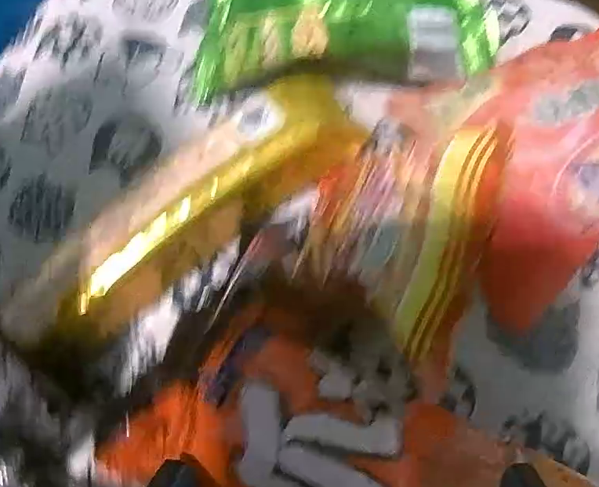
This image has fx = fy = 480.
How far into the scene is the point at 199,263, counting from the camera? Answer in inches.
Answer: It's 7.9 inches away.
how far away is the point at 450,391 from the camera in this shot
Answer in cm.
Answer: The camera is 17.2 centimeters from the point at 450,391.
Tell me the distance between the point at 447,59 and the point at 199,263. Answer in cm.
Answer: roughly 13.3 centimeters
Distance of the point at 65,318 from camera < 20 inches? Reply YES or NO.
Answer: YES
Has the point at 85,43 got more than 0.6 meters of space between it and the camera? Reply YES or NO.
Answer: NO
